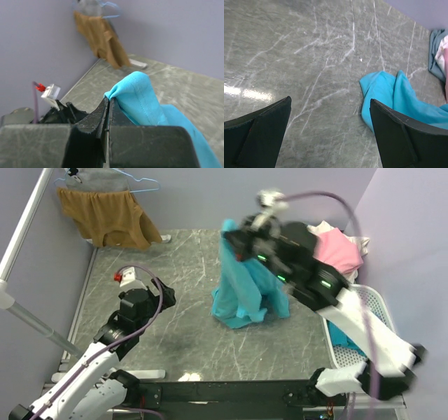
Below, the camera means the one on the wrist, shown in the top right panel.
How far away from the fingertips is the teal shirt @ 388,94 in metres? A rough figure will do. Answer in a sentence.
I'd put it at 0.33 meters.

